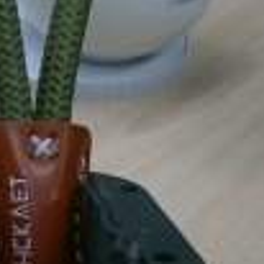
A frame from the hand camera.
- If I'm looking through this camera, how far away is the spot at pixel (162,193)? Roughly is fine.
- 32 centimeters
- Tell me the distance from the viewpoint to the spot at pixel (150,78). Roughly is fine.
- 39 centimeters
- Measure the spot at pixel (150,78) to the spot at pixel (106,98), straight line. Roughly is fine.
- 3 centimeters
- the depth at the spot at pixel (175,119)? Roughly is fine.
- 38 centimeters
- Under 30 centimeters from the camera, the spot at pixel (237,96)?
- no
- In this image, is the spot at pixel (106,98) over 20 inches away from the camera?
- no
